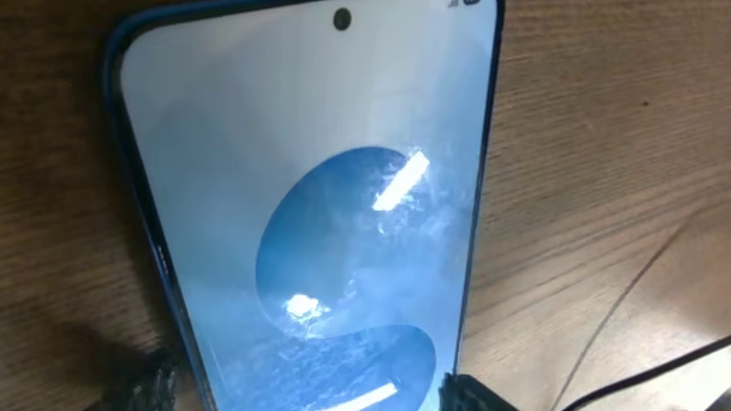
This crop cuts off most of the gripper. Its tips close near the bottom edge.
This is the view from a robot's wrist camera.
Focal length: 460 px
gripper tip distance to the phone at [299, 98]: 2.3 inches
